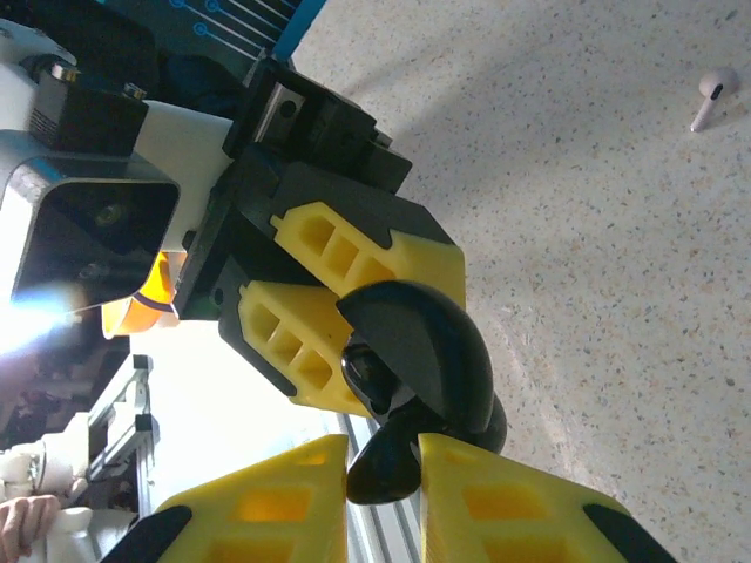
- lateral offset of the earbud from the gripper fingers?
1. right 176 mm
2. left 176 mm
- 1.
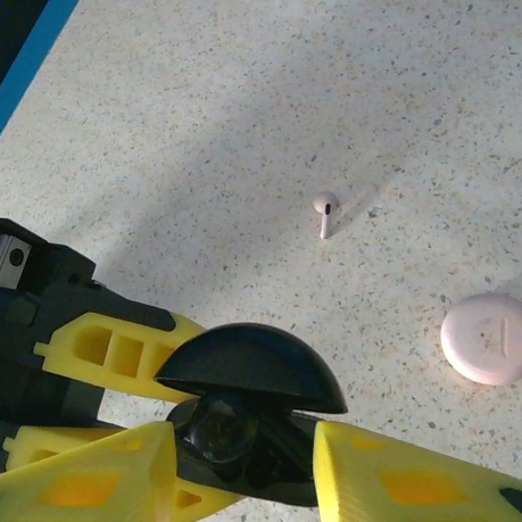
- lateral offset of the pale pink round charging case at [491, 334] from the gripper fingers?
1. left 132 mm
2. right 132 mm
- 2.
